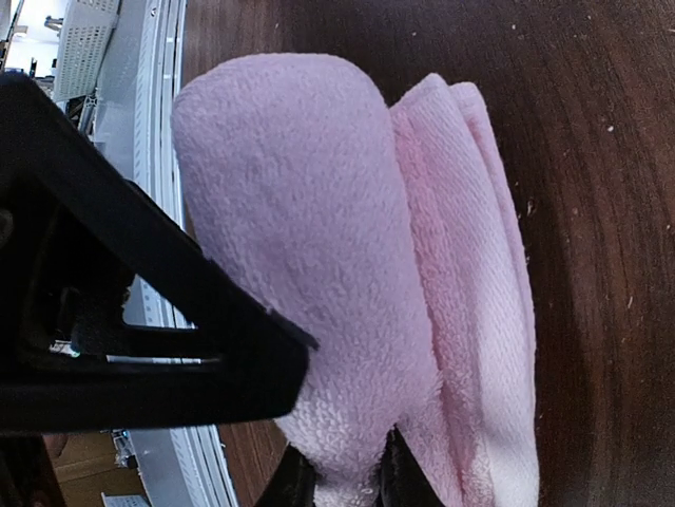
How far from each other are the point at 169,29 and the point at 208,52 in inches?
4.76

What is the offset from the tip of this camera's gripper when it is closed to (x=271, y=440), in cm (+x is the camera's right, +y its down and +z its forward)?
(-4.2, 5.3, 8.9)

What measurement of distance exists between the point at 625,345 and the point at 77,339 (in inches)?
6.46

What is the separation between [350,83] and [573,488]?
0.407 feet

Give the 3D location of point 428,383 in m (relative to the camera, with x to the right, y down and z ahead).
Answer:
(0.021, 0.032, 0.082)

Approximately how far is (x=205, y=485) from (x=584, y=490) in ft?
1.069

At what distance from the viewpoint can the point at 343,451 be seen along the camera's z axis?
0.229ft

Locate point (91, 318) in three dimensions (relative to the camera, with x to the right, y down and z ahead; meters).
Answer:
(-0.086, 0.023, 0.100)

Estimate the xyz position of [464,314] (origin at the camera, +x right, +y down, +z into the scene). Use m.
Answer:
(0.029, 0.015, 0.082)

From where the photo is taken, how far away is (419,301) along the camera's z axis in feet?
0.261

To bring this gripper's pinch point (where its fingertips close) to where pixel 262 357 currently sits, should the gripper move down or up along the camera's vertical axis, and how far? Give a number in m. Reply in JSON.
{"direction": "up", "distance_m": 0.035}

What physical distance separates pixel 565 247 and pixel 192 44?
27.6cm

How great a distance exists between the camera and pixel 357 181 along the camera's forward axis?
0.231 feet

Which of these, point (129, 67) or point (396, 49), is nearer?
point (396, 49)

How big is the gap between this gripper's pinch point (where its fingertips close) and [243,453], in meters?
0.158

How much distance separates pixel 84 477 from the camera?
54.09 inches

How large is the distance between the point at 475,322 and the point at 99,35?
0.797m

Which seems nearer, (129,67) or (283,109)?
(283,109)

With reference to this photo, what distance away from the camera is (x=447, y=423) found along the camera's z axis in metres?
0.085

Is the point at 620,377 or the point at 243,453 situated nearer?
the point at 620,377

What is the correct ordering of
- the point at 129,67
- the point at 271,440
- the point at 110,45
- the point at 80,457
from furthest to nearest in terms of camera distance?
the point at 80,457 > the point at 110,45 > the point at 129,67 > the point at 271,440

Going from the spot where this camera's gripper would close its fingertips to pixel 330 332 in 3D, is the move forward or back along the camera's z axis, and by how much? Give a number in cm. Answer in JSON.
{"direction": "back", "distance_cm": 2.2}

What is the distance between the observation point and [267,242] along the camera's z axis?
0.069 metres

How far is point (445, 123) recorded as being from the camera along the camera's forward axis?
0.259ft

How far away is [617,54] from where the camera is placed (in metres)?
0.061

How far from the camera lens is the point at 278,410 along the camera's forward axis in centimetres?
6.5

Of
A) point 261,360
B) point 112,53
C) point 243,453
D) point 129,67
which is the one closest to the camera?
point 261,360
